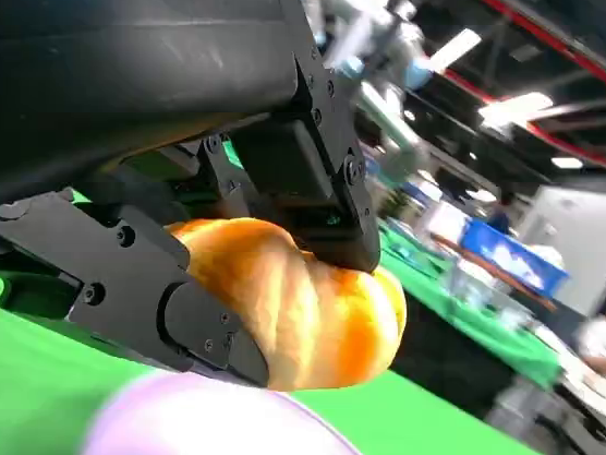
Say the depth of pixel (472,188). Around 5387 millimetres.
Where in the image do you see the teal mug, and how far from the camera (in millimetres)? No teal mug in view.
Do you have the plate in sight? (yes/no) Yes.
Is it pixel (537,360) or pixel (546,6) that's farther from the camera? Pixel (546,6).
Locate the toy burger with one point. Not in frame.
